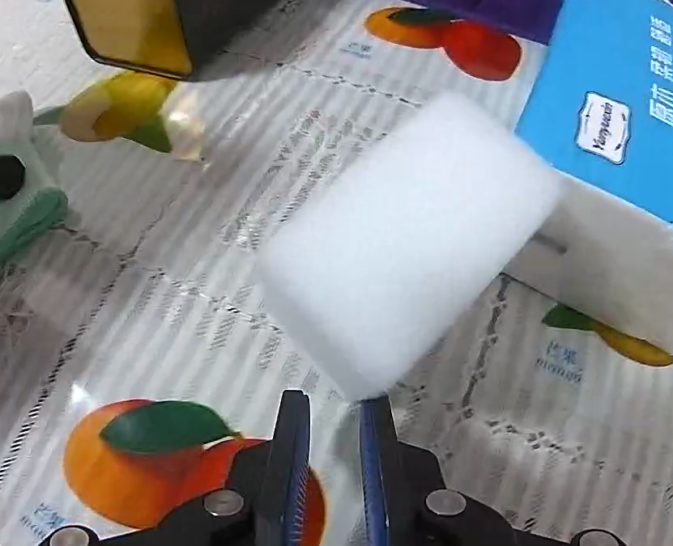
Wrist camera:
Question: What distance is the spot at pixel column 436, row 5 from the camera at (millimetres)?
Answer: 250 mm

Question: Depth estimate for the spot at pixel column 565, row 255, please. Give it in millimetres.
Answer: 142 mm

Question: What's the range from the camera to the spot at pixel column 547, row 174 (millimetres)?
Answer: 119 mm

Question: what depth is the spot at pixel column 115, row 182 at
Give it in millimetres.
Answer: 188 mm

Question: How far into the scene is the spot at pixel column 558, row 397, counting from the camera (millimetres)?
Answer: 144 mm

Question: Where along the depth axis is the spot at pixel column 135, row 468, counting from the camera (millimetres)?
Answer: 134 mm

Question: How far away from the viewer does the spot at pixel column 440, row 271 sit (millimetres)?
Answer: 106 mm

